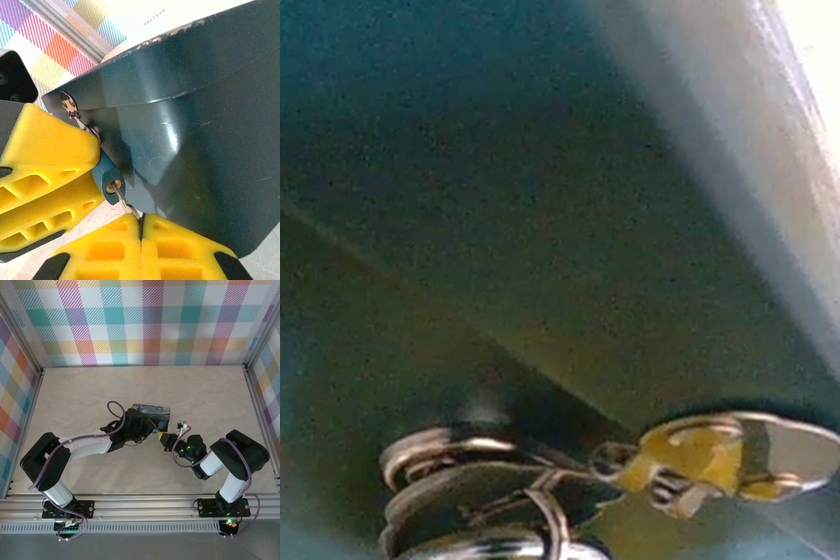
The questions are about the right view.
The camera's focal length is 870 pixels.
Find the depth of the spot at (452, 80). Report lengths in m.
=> 0.040 m
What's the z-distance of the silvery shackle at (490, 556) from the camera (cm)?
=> 7.5 cm
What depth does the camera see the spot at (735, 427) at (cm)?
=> 6.9 cm
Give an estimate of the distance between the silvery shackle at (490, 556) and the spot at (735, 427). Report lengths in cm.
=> 2.5 cm
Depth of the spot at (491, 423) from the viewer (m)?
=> 0.077 m
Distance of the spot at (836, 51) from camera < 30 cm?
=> no
